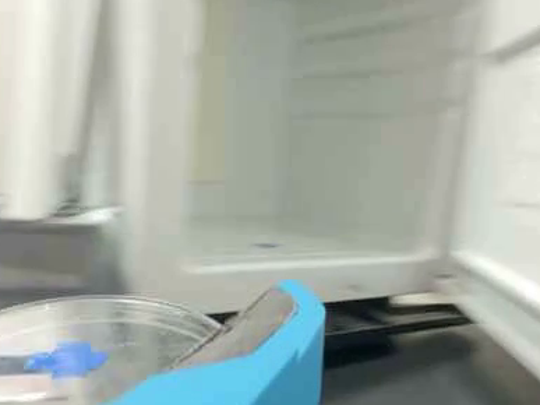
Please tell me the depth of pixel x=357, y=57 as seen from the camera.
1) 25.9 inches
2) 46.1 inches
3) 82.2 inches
1

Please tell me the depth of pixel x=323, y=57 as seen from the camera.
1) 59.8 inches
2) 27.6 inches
2

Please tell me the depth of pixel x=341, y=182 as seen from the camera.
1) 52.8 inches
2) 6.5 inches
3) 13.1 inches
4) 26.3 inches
4

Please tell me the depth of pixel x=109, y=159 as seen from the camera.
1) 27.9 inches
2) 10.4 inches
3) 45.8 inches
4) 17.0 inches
4

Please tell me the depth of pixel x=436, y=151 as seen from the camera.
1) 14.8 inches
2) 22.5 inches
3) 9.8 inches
2

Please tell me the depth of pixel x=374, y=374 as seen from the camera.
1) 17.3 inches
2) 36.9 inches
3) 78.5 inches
1

